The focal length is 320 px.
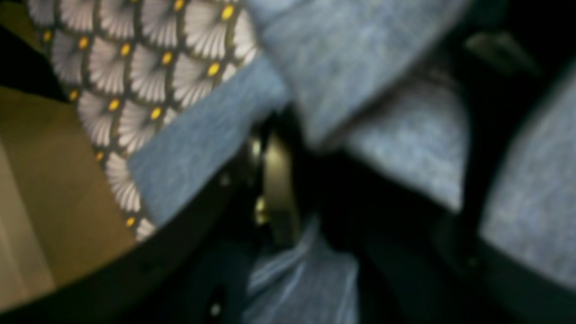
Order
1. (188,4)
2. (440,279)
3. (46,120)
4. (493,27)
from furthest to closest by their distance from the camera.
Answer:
(46,120)
(188,4)
(493,27)
(440,279)

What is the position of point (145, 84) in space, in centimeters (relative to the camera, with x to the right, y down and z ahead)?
(-7.2, -3.9, 16.9)

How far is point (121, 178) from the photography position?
0.17m

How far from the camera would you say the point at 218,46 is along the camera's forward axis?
15.6cm

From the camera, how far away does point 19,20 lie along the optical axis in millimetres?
1107

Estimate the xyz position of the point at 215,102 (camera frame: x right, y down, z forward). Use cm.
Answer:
(-3.1, -2.6, 14.2)

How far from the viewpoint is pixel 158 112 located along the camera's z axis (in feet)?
0.55

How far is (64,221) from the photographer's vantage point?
117.0 cm

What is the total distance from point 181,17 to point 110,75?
5.0 cm

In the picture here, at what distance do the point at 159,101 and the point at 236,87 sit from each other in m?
0.05

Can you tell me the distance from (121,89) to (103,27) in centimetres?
3.4

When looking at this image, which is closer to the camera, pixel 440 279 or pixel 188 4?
pixel 440 279

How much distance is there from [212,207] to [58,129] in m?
1.34

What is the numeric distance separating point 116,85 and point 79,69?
0.082ft

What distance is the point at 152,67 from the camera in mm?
168

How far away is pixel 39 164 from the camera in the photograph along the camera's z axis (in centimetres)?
119.7

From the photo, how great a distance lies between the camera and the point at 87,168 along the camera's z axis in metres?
1.14

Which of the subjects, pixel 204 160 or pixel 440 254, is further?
pixel 204 160

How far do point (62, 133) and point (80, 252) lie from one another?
0.41 meters

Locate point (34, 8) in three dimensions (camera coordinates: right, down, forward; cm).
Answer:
(-14.0, -8.6, 18.8)

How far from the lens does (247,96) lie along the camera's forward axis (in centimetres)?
13.7

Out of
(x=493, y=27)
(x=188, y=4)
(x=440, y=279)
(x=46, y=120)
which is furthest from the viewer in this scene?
(x=46, y=120)

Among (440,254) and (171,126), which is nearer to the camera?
(440,254)
